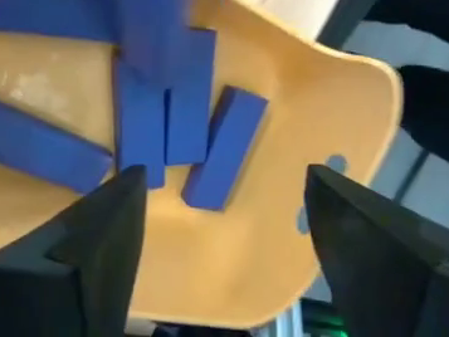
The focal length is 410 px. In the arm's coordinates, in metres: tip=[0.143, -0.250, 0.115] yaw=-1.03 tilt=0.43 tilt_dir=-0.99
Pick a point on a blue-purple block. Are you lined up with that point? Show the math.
Blue-purple block: pixel (137, 97)
Going straight down, the gripper lands at: (121, 88)
Gap right in the image ~ 0.008 m
Gap up in the image ~ -0.006 m
Image right, in the arm's axes = (cos(yaw), sin(yaw)) = (cos(-1.03), sin(-1.03)) = (0.515, -0.857)
Image up, in the arm's axes = (-sin(yaw), cos(yaw)) = (0.857, 0.515)
Move = gap right * image right + gap up * image up = 0.008 * (0.515, -0.857) + (-0.006) * (0.857, 0.515) = (-0.001, -0.010) m
New position = tip + move = (0.143, -0.250) + (-0.001, -0.010) = (0.142, -0.260) m
Distance to move = sqrt((-0.001)**2 + (-0.010)**2) = 0.010 m
Lined up (within 0.02 m)? 0.010 < 0.02, so yes
